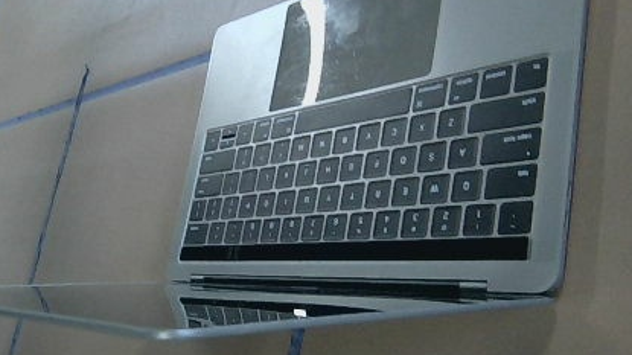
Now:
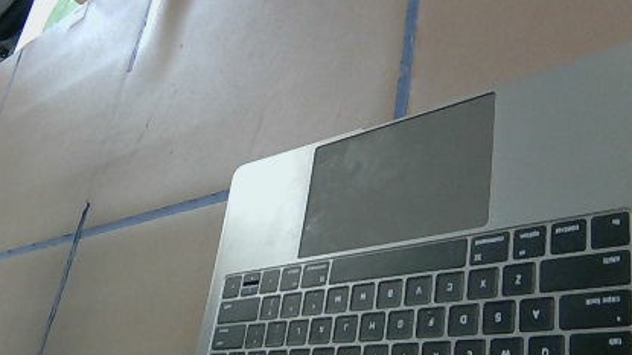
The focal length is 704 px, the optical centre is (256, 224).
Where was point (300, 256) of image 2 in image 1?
[271, 110]
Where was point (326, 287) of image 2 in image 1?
[292, 137]
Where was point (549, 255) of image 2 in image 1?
[478, 99]
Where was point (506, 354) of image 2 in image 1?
[435, 188]
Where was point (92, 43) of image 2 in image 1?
out of view
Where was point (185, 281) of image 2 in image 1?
[173, 138]
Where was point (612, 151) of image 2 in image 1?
[542, 0]
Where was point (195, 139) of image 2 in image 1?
[183, 1]
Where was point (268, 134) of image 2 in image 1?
out of view
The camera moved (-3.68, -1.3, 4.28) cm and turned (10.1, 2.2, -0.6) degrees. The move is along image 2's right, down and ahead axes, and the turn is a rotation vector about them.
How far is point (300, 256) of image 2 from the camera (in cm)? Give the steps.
In image 1: (271, 110)
Lens distortion: small
With the camera's turn undone = (271, 110) rotated by (-10.1, -2.2, 0.6) degrees = (244, 235)
Disparity in x = 244 - 300 = -56 px
Pixels from centre = 244 - 256 = -12 px
Depth = (focal length * move right - pixels from centre * move ahead) / disparity = (704 * (-3.68) - (-12) * 4.28) / (-56) = (-2590.72 - (-51.36)) / (-56) = -2539.36 / (-56) = 45.3 cm
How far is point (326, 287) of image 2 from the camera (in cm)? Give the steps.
In image 1: (292, 137)
Lens distortion: small
With the camera's turn undone = (292, 137) rotated by (-10.1, -2.2, 0.6) degrees = (265, 262)
Disparity in x = 265 - 326 = -61 px
Pixels from centre = 265 - 256 = 9 px
Depth = (focal length * move right - pixels from centre * move ahead) / disparity = (704 * (-3.68) - 9 * 4.28) / (-61) = (-2590.72 - 38.52) / (-61) = -2629.24 / (-61) = 43.1 cm
